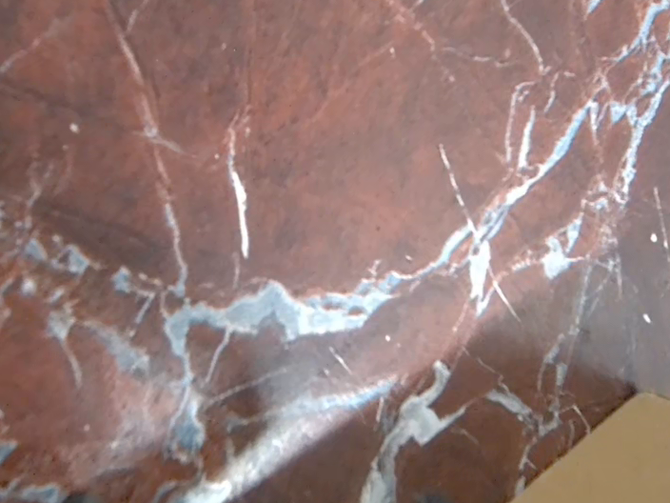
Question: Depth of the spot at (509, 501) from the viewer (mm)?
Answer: That's 152 millimeters.

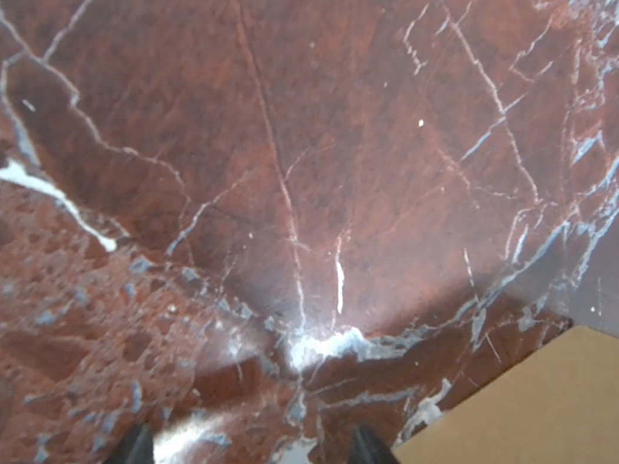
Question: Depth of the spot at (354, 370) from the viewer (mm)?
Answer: That's 121 millimeters.

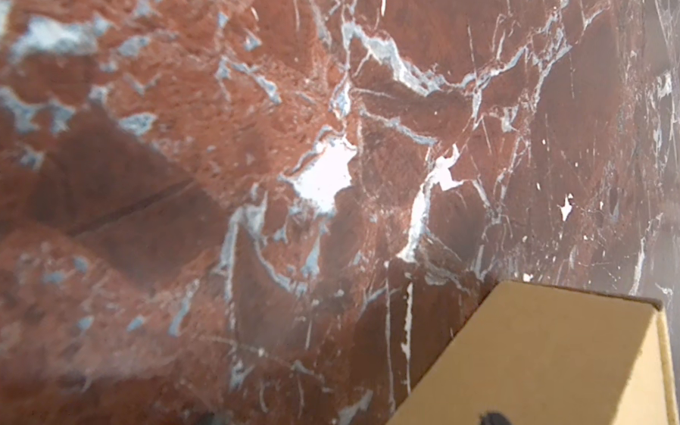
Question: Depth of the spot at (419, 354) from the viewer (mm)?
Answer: That's 152 millimeters.

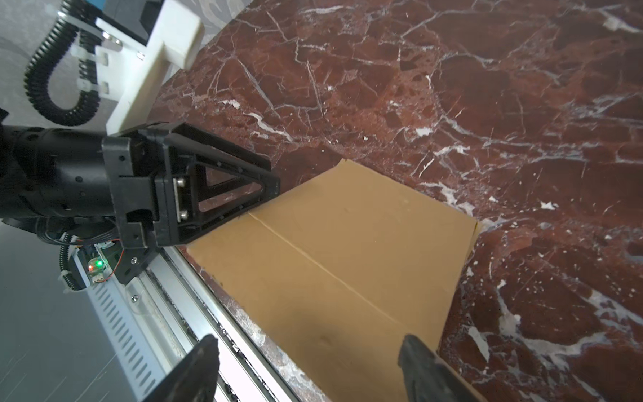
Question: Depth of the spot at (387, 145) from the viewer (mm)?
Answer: That's 353 millimeters.

